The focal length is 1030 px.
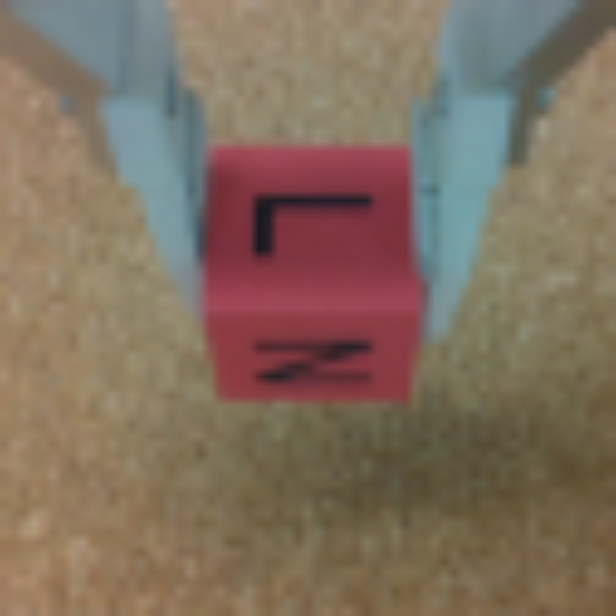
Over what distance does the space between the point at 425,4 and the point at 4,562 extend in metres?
0.22

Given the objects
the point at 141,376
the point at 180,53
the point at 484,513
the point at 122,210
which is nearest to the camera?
the point at 484,513

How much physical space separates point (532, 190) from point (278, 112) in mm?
86

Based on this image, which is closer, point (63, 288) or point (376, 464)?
point (376, 464)

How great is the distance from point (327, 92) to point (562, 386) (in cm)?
12.8

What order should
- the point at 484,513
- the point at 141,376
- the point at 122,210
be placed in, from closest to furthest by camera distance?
the point at 484,513
the point at 141,376
the point at 122,210

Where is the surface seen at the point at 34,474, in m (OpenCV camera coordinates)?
(-0.069, 0.042, 0.267)

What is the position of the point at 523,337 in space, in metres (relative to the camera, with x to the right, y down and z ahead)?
(0.057, 0.008, 0.271)

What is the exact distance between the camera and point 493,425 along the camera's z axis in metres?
0.26

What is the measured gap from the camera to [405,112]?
0.32 m

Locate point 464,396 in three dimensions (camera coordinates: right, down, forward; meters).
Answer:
(0.040, 0.023, 0.264)

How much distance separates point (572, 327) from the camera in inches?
10.68

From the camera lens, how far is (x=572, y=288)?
27.8 cm

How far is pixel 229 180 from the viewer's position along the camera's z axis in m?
0.18

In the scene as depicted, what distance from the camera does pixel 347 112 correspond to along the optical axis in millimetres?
325

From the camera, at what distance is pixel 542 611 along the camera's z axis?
0.23 m

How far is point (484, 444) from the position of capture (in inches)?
10.06

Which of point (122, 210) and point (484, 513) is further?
point (122, 210)

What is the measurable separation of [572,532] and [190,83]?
0.626ft

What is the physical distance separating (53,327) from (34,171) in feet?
0.20

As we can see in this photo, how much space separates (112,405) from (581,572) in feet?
0.41

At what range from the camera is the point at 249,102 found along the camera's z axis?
333mm

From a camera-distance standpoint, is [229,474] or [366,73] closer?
[229,474]
